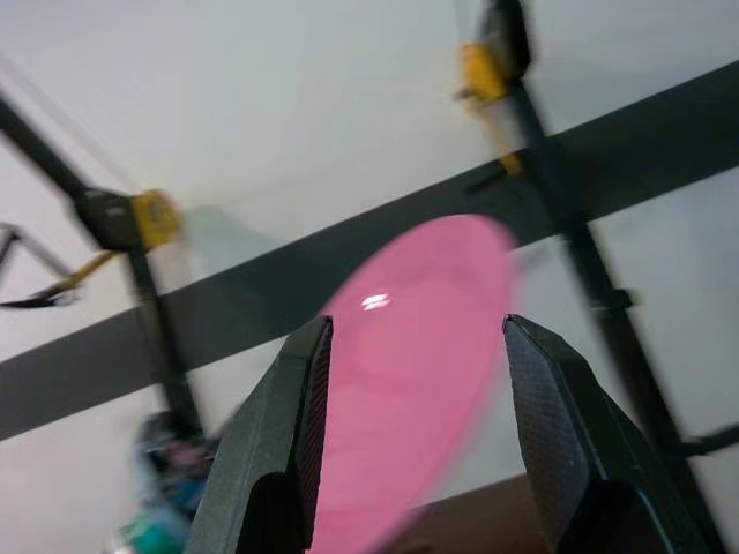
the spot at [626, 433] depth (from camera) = 7.0 centimeters.
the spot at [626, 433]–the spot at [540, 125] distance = 79.0 centimeters.
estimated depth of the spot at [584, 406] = 7.4 centimeters.
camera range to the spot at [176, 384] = 86.8 centimeters.
